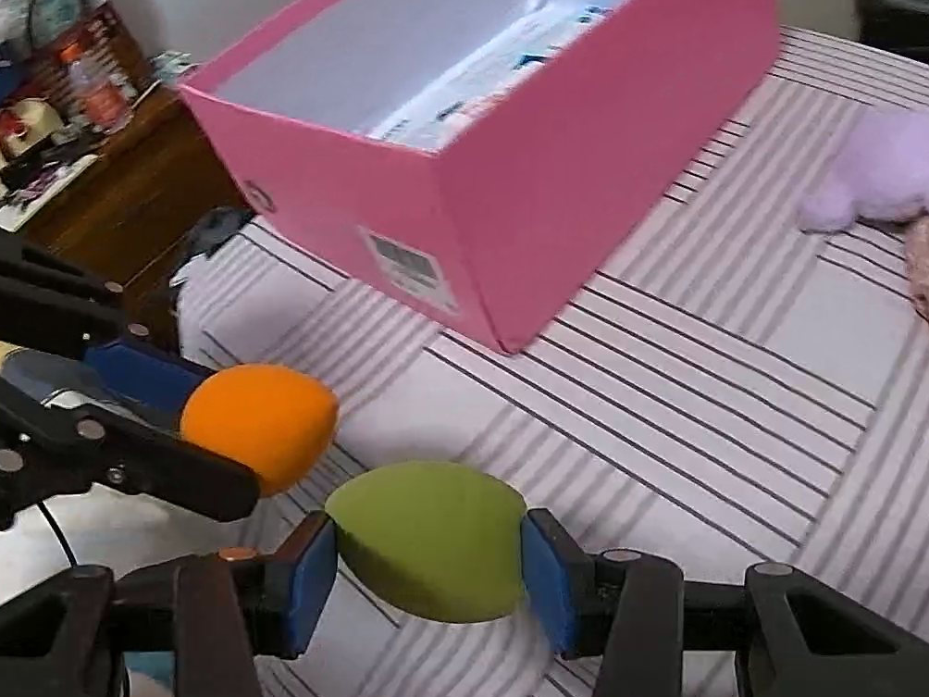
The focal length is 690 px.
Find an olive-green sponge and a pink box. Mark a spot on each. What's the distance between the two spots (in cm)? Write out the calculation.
Olive-green sponge: pixel (427, 532), depth ≈ 14.7 cm
Pink box: pixel (484, 231), depth ≈ 24.3 cm
Offset in the image plane ≈ 8.8 cm
Depth offset = 24.3 − 14.7 = 9.6 cm
Distance = √(offset in the image plane² + depth offset²) = √(8.8² + 9.6²) = 13.0 cm
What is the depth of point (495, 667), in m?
0.221
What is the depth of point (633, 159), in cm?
29.0
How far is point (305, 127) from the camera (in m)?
0.248
